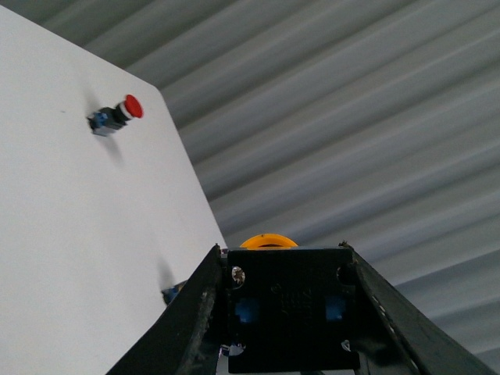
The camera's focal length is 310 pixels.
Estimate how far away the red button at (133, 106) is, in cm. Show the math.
True span ≈ 3.7 cm
Opposite edges: (126, 97), (141, 116)
Span in the image = √((141 − 126)² + (116 − 97)²) = 24 px
Distance from the camera = focal length × true span ÷ span in the image = 310 × 3.7 ÷ 24 = 47.8 cm
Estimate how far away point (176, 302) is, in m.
0.071
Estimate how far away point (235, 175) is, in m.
0.988
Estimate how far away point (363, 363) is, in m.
0.076
